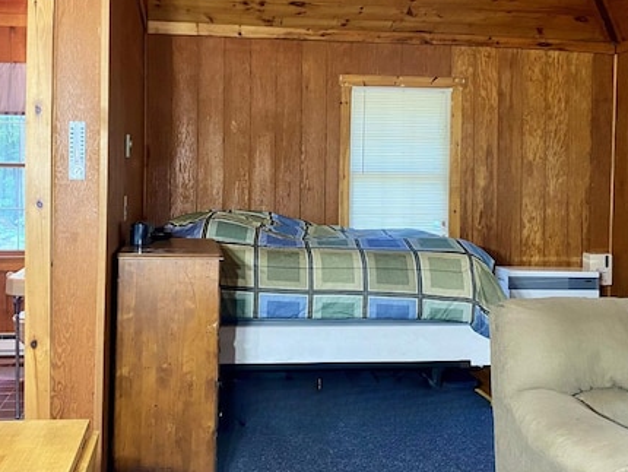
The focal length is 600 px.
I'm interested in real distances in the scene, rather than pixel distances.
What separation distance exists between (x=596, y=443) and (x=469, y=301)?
158 cm

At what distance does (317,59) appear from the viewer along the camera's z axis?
4.39 meters

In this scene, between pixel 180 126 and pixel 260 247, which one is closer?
pixel 260 247

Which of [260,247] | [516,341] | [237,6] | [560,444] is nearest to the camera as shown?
[560,444]

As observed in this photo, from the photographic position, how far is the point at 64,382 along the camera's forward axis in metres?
2.14

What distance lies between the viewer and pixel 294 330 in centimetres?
329

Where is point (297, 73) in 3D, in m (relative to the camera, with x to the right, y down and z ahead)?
(-0.13, -1.22, 4.38)

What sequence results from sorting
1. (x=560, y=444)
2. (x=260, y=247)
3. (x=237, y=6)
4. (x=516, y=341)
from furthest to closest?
(x=237, y=6) → (x=260, y=247) → (x=516, y=341) → (x=560, y=444)

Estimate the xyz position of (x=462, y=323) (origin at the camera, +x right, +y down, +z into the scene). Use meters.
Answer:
(0.81, 0.48, 3.38)

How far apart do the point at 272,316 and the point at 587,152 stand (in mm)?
3074

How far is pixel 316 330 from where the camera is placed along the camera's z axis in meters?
3.30

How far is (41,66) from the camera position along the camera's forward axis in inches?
78.6

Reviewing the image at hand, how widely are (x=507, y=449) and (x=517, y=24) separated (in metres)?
3.32

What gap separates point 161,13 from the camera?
4.07 metres

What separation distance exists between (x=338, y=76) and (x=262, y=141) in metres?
0.75

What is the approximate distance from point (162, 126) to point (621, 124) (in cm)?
352

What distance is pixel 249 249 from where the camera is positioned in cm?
330

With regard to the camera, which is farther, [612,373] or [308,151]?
[308,151]

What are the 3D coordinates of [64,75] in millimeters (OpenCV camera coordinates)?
(-885, -571, 2029)

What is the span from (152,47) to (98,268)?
255 cm

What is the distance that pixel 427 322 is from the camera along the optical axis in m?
3.38

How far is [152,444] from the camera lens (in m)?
2.34

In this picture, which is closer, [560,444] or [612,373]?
[560,444]
